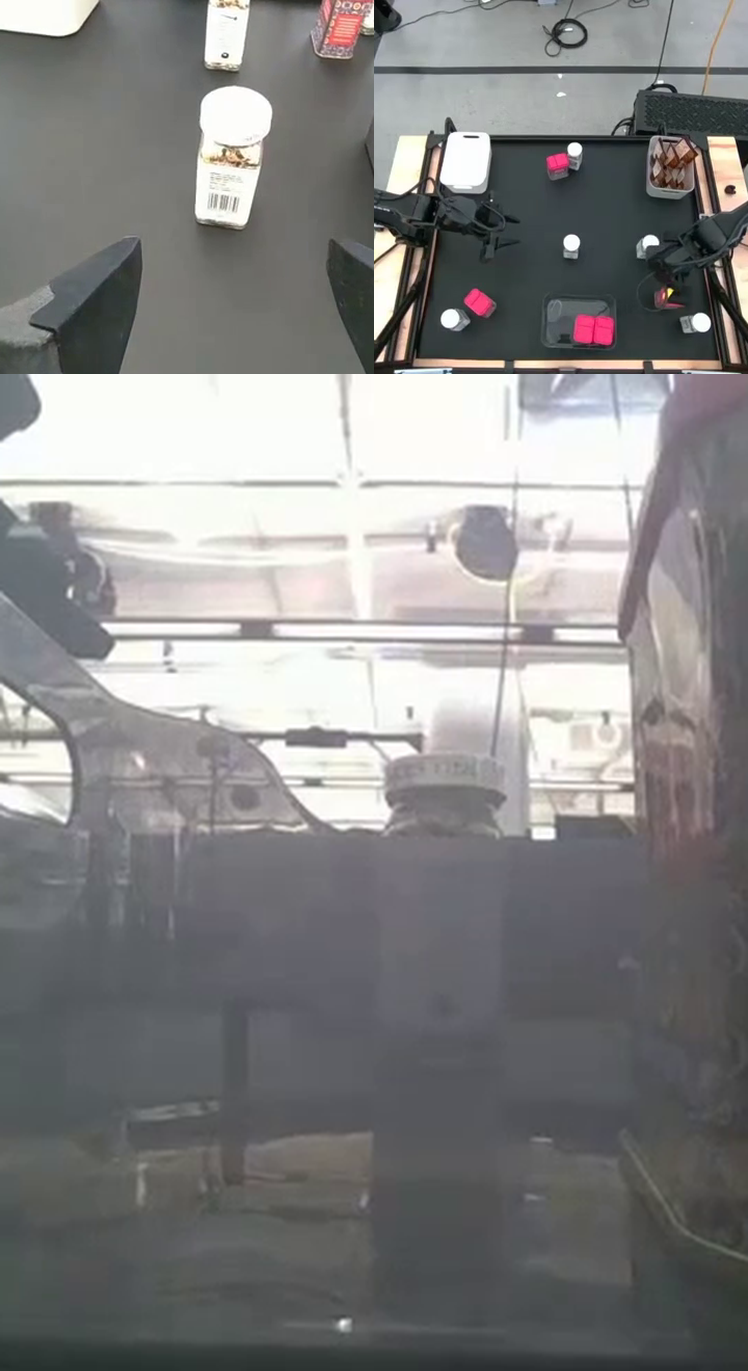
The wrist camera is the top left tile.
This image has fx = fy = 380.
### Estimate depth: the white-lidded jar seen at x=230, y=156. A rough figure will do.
Roughly 245 mm.

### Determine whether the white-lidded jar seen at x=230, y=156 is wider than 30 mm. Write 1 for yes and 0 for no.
1

